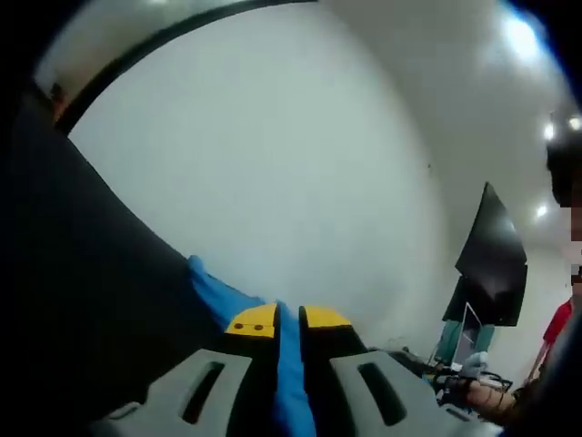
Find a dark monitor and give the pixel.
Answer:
[492, 265]

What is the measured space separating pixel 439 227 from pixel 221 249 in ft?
6.85

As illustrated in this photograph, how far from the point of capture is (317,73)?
0.69 meters

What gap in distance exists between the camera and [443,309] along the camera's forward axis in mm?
1798

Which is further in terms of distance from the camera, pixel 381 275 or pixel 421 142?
pixel 421 142

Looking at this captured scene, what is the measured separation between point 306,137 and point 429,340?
2767 millimetres

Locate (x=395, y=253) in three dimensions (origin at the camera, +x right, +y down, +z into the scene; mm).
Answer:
(639, 223, 1094)

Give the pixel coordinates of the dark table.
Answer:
(83,299)

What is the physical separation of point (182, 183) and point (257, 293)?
0.43 metres

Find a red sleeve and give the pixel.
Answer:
[557,323]

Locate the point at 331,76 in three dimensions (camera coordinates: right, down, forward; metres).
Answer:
(0.178, -0.691, 0.736)

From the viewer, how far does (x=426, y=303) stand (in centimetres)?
163.5

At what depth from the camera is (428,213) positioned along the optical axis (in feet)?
4.61

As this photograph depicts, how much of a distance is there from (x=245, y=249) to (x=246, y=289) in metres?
0.14

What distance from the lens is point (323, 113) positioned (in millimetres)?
722

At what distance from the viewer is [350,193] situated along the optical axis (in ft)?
2.71

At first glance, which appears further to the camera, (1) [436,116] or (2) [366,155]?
(1) [436,116]

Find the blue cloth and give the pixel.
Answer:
(290, 382)

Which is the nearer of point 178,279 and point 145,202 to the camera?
point 178,279

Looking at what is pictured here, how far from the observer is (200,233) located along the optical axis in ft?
1.69

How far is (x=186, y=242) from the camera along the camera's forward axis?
493 millimetres
